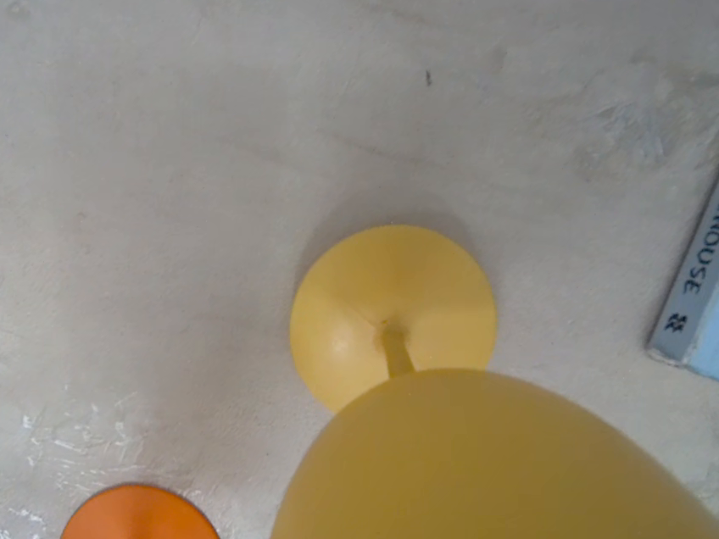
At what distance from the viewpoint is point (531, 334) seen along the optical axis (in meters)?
0.232

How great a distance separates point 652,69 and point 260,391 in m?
0.176

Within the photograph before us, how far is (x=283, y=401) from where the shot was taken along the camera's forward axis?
0.735 feet

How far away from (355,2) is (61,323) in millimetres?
159

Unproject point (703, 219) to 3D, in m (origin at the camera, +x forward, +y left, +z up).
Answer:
(0.231, -0.117, 0.014)

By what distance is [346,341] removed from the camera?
8.32 inches

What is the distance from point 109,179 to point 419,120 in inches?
4.64

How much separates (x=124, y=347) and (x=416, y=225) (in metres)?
0.123

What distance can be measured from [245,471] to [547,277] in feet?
0.446

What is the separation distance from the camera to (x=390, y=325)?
21.1cm

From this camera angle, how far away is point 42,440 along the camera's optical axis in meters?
0.214

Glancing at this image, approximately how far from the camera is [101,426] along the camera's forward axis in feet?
0.711

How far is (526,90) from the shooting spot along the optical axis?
0.226 m

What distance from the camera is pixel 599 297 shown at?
0.766 ft

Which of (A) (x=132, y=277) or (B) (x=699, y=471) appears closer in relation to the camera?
(A) (x=132, y=277)

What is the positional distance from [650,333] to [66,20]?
0.244 m

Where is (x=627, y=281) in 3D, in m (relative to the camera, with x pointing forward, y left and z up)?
(0.234, -0.095, -0.006)

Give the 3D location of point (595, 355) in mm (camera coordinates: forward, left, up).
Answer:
(235, -86, -32)

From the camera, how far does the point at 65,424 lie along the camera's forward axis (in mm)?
215
